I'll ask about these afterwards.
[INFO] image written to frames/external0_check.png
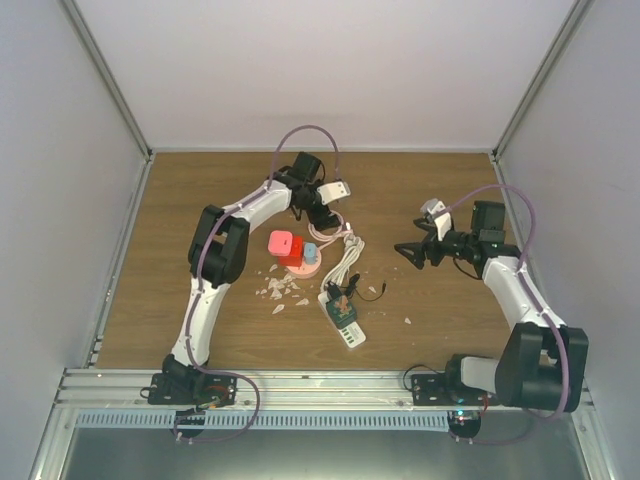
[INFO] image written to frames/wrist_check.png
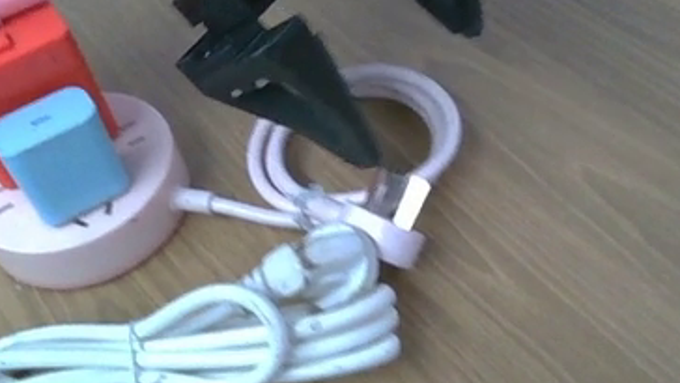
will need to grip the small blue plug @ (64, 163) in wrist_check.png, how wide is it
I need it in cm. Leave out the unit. 4.2
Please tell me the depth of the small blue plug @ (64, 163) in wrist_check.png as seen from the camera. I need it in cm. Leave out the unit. 29.6
